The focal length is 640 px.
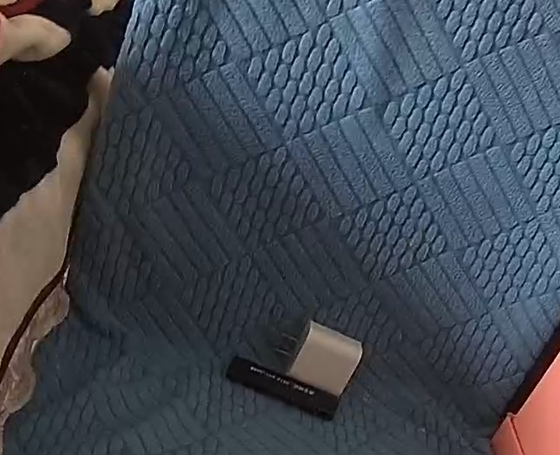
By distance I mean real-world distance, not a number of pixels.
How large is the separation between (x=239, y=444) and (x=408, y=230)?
17.6 cm

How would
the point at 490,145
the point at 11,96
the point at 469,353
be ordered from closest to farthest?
the point at 11,96, the point at 490,145, the point at 469,353

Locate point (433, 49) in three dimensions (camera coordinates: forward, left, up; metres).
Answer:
(0.380, -0.090, 0.110)

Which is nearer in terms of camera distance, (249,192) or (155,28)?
(155,28)

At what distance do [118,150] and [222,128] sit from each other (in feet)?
0.212

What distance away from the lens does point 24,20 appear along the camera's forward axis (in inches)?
14.60

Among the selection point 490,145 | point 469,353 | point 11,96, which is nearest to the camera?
point 11,96

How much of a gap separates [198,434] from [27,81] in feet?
0.777

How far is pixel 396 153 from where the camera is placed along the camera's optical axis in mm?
404

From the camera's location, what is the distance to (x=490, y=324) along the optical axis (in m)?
0.451

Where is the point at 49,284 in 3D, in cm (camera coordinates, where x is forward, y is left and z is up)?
(37.4, 13.8, -3.0)

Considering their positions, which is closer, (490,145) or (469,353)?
(490,145)

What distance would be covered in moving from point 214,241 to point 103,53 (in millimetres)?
156

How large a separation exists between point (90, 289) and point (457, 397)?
28.2 cm

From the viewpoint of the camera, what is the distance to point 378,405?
0.467 meters

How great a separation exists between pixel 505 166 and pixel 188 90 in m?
0.204

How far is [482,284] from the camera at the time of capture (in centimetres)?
44.1

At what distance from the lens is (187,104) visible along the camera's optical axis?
0.392 metres

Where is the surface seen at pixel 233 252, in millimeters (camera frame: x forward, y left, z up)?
(432, 31, -16)

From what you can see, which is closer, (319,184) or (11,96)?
(11,96)

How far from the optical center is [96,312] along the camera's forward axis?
429 mm

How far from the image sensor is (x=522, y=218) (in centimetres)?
41.9

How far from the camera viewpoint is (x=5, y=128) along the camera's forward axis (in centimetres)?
32.3
